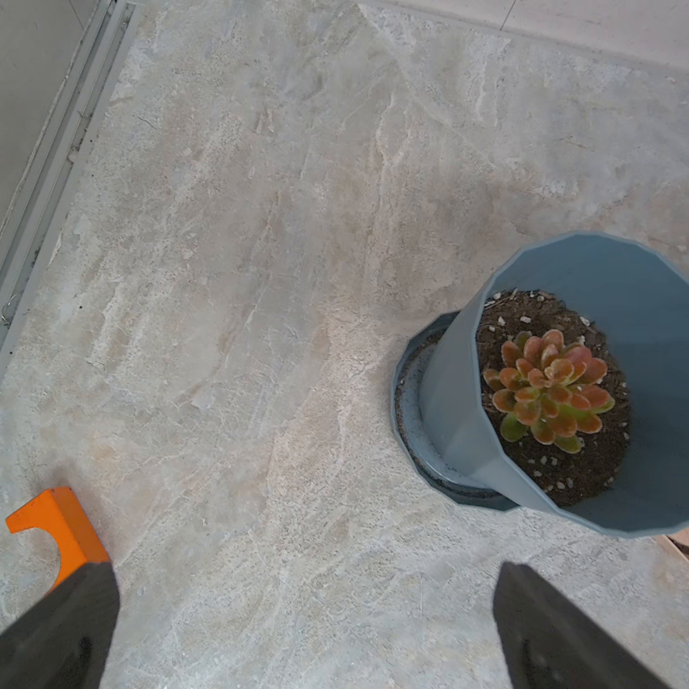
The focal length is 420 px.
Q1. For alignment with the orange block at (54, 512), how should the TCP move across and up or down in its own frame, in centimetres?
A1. 15.3 centimetres left, 11.8 centimetres down

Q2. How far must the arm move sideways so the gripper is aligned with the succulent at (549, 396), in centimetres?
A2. 13.3 centimetres right

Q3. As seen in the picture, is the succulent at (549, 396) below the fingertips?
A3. no

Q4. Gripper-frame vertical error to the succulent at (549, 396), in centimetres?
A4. 4.3 centimetres down

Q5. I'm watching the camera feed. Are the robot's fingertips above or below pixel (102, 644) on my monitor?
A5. above

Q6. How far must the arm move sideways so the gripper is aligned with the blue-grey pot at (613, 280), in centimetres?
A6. 17.7 centimetres right

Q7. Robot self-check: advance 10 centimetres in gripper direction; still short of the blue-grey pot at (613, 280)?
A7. yes

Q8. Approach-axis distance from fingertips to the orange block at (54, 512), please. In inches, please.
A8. 4.9 inches

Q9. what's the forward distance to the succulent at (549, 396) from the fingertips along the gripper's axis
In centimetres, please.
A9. 13.1 centimetres

